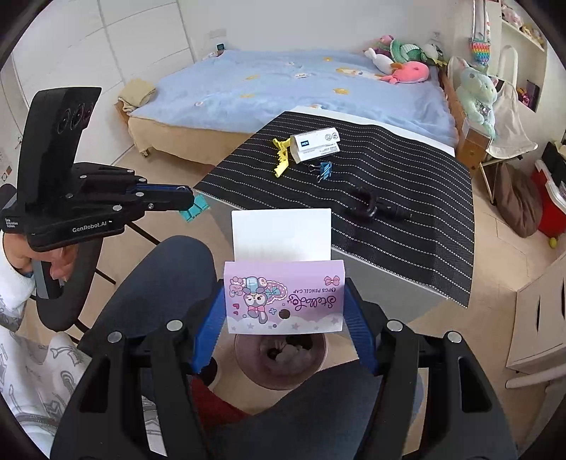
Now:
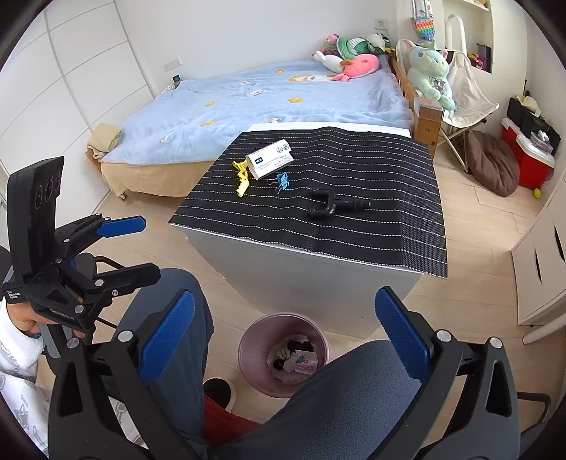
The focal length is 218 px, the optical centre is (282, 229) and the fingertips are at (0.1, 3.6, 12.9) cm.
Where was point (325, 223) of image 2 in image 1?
[363, 224]
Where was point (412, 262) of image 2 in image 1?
[441, 285]
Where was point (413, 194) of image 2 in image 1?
[451, 215]
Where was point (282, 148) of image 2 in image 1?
[331, 136]
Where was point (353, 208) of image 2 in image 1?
[394, 215]
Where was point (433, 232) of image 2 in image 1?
[463, 258]
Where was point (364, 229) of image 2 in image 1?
[401, 240]
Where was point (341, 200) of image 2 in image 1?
[383, 204]
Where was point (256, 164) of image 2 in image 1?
[301, 147]
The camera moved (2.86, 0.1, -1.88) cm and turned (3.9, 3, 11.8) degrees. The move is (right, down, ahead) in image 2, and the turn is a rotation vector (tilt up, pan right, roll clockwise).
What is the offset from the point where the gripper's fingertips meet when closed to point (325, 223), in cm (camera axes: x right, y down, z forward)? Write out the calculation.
In image 1: (363, 224)
Lens distortion: too large to triangulate
Estimated depth ~ 27.8 cm
Right of the camera = (x - centre x) * depth / focal length = (325 - 282) * 27.8 / 218 = 5.5 cm
Down from the camera = (y - centre y) * depth / focal length = (223 - 229) * 27.8 / 218 = -0.8 cm
Offset = (right, down, depth) - fingertips = (5.5, -0.8, 27.8) - (0.1, 3.6, 12.9) = (5.4, -4.4, 14.9) cm
Between the fingers? no
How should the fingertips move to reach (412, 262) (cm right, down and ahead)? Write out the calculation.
In image 1: (441, 285)
Lens distortion: too large to triangulate
Estimated depth ~ 21.4 cm
Right of the camera ~ 14.7 cm
Down from the camera ~ 3.8 cm
Offset = (right, down, depth) - fingertips = (14.7, 3.8, 21.4) - (0.1, 3.6, 12.9) = (14.6, 0.2, 8.5) cm
Between the fingers? no
